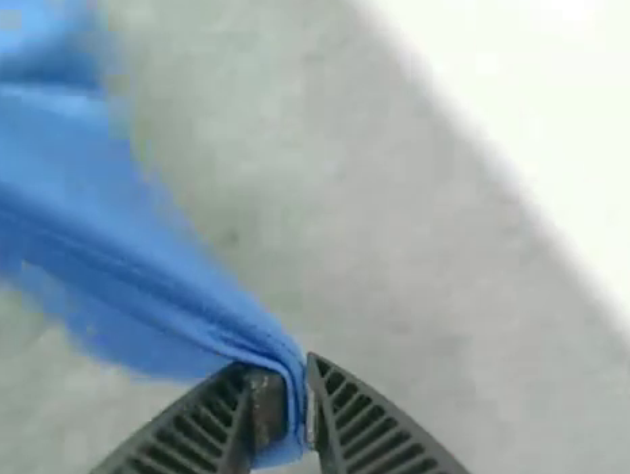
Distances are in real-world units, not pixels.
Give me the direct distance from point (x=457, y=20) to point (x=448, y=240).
approx. 156 millimeters
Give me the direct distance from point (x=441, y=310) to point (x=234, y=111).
approx. 190 millimeters
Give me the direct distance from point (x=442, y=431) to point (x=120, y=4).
approx. 327 millimeters
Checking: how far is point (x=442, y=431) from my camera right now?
approx. 401 millimeters
